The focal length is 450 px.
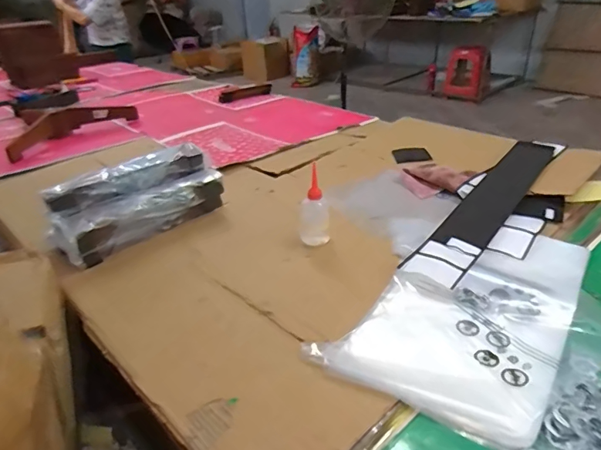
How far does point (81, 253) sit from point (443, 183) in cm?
80.8

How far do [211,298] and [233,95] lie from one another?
1195mm

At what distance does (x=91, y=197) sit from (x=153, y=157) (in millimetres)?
156

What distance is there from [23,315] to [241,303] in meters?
0.368

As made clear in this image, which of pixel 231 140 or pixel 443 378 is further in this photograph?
pixel 231 140

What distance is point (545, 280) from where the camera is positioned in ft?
2.590

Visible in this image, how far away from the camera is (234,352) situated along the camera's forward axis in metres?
0.689

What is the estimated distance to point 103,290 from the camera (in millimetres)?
835

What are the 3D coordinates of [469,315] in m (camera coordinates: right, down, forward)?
(0.271, 0.146, 0.733)

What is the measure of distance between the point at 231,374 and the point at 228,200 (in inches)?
19.81

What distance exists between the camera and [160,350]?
702 mm

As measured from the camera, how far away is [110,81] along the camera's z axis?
2358mm

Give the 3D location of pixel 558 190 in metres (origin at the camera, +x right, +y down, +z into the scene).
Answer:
(0.569, -0.076, 1.014)

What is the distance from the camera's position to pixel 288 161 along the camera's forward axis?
1239mm

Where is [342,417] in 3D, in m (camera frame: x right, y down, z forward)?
(0.054, 0.250, 0.585)

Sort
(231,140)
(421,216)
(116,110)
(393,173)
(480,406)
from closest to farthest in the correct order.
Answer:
(480,406) < (421,216) < (393,173) < (231,140) < (116,110)

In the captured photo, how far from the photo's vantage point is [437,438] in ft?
1.864

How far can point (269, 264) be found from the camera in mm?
880

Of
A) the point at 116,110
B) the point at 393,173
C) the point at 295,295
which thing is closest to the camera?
the point at 295,295

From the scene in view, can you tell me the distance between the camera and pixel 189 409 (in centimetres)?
60.5

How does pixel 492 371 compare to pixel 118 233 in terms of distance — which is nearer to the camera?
pixel 492 371

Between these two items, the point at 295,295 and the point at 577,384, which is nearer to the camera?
the point at 577,384

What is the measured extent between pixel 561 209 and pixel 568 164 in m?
0.181
